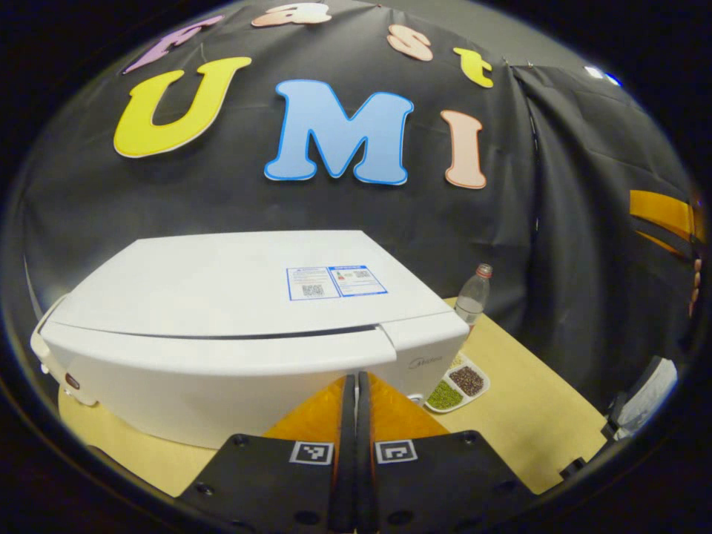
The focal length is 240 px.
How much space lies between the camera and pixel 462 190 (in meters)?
0.652

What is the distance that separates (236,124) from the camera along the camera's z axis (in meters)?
0.390

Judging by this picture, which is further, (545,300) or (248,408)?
(545,300)

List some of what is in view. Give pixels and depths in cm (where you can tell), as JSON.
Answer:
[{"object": "white microwave", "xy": [225, 285], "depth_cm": 20.4}, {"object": "wooden table", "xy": [529, 431]}]

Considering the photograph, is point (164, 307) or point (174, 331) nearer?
point (174, 331)

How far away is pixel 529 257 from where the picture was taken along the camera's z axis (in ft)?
2.503

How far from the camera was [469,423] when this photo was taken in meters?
0.311

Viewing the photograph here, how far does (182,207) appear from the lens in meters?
0.407

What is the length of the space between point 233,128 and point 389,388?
59.0cm

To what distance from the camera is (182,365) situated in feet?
0.369

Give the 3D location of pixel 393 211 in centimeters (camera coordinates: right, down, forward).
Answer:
(10.1, -17.0, 62.0)

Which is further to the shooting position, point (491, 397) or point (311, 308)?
point (491, 397)

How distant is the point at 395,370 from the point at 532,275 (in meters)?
0.894

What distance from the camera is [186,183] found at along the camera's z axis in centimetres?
39.1

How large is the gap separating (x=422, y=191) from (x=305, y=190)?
32.1 centimetres

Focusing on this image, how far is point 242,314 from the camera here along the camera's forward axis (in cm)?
17.0

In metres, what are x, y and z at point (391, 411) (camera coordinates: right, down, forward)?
(0.017, 0.078, 0.092)

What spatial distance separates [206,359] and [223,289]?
0.301 ft
